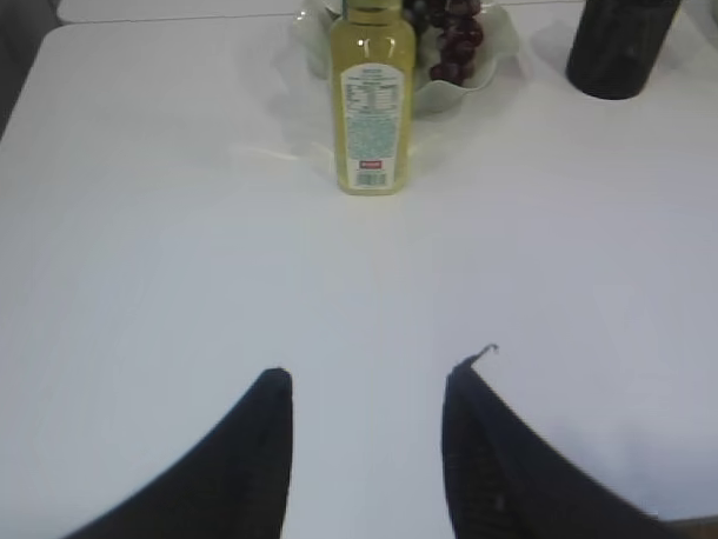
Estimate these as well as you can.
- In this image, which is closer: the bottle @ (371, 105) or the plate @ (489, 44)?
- The bottle
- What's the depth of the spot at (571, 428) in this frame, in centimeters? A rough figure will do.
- 37cm
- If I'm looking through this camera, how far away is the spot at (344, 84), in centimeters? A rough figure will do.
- 40cm
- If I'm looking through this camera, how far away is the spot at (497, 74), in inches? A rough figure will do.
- 24in
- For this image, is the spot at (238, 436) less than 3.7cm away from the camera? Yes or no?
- No
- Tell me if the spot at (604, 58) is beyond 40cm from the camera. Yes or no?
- Yes
